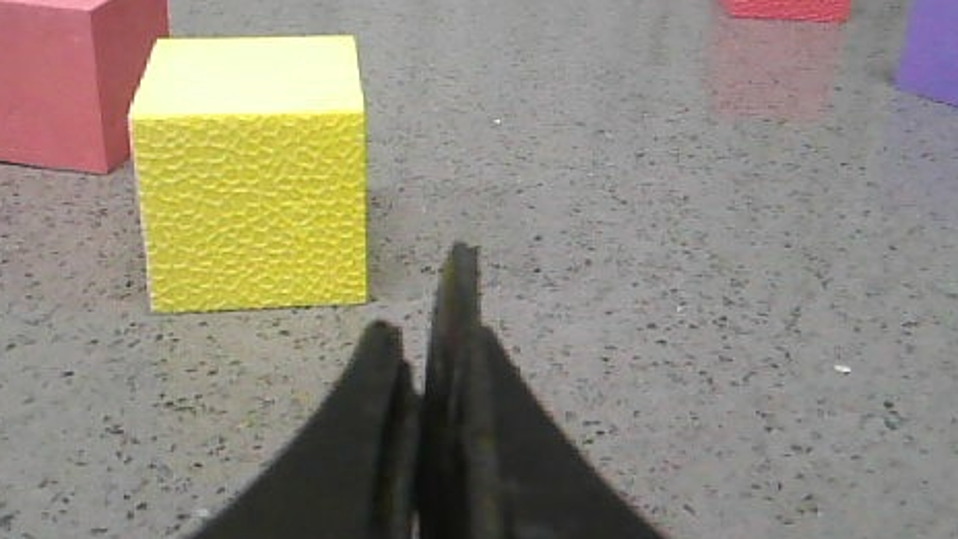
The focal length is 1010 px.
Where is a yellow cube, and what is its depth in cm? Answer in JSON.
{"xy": [248, 174], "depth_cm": 26.6}
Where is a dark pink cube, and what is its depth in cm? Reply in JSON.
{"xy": [42, 58], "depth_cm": 34.3}
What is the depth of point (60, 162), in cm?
36.0
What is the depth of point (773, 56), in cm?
49.1
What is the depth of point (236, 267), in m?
0.28
